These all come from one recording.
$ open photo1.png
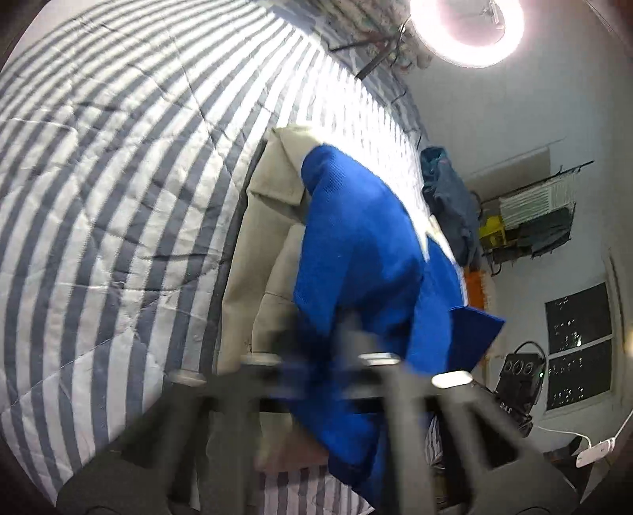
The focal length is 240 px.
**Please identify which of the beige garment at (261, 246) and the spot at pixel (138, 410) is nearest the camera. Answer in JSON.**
{"value": "spot at pixel (138, 410)"}

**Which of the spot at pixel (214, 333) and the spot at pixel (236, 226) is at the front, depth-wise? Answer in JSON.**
{"value": "spot at pixel (214, 333)"}

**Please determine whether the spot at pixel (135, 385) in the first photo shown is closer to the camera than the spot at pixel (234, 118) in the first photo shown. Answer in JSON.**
{"value": true}

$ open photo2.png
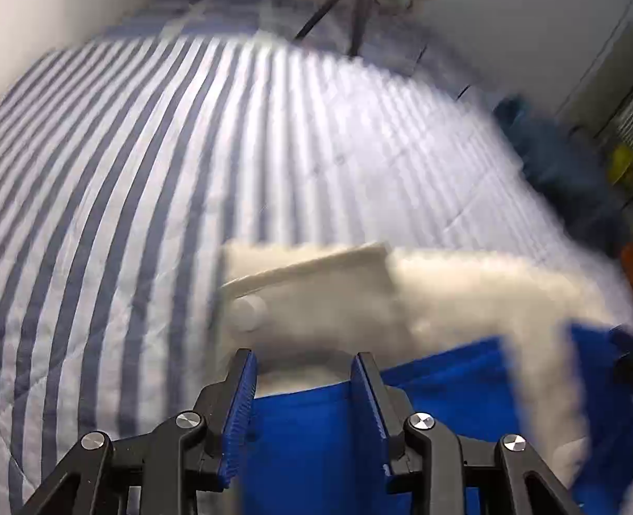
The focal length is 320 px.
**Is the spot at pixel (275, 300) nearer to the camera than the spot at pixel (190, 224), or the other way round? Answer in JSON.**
{"value": "spot at pixel (275, 300)"}

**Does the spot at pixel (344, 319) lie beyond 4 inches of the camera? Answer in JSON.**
{"value": true}

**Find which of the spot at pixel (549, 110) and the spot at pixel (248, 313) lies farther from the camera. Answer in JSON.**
{"value": "spot at pixel (549, 110)"}

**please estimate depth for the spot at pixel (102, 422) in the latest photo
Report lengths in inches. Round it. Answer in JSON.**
{"value_in": 5}

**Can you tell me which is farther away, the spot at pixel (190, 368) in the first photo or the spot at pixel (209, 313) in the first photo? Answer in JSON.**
{"value": "spot at pixel (209, 313) in the first photo"}

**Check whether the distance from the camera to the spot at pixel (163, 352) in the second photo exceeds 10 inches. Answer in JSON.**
{"value": false}

